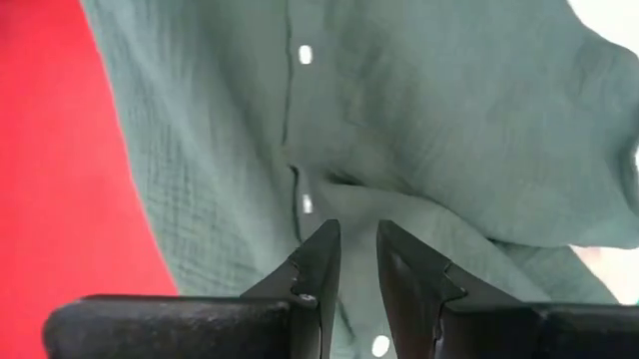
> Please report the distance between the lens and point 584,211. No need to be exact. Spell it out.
twenty-two centimetres
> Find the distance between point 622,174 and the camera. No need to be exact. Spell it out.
twenty-three centimetres
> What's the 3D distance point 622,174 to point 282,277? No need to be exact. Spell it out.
twenty-eight centimetres
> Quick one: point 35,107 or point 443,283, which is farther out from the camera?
point 35,107
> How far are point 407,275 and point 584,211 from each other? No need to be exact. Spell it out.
twenty-two centimetres
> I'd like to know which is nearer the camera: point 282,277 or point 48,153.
point 282,277
